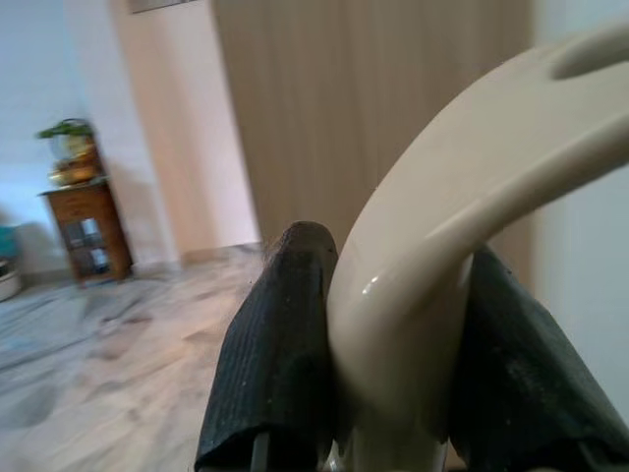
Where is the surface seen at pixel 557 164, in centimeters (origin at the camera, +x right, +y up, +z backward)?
(3.7, 1.0, -6.0)

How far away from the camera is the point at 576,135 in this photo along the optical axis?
60mm

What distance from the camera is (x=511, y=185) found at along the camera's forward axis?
0.064 m

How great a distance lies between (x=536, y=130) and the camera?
0.215 feet

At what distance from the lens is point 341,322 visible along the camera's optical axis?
0.059 meters

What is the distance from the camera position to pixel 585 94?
0.063 meters

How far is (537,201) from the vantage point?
6.4 centimetres

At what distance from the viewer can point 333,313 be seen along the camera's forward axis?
61mm

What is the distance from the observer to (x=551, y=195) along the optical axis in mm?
63

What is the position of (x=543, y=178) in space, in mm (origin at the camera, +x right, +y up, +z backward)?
(36, 8, -62)

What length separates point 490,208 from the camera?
66mm

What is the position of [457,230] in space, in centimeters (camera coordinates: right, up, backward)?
(2.5, 0.0, -6.9)
